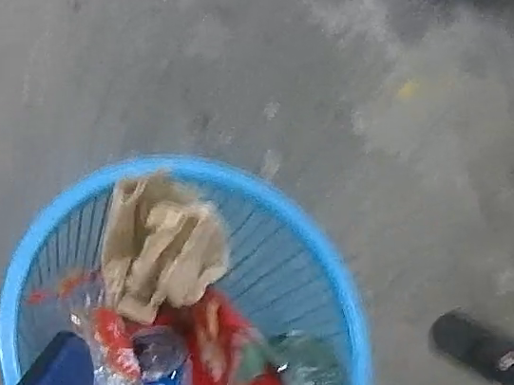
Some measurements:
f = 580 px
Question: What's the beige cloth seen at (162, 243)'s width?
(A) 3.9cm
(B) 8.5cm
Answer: B

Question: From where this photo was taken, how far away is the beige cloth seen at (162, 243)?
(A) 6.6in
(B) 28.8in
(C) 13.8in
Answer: C

